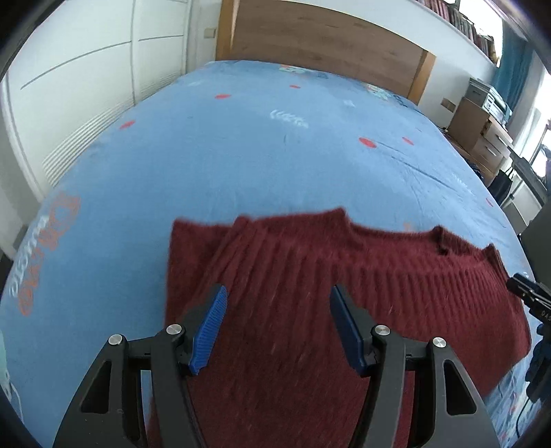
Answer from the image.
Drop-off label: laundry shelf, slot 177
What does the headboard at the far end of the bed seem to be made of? Brown wood
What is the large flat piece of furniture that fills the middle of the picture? It is a bed.
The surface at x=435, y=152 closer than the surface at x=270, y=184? No.
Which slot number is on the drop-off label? Slot 177
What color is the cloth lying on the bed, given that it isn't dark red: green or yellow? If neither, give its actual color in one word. Maroon
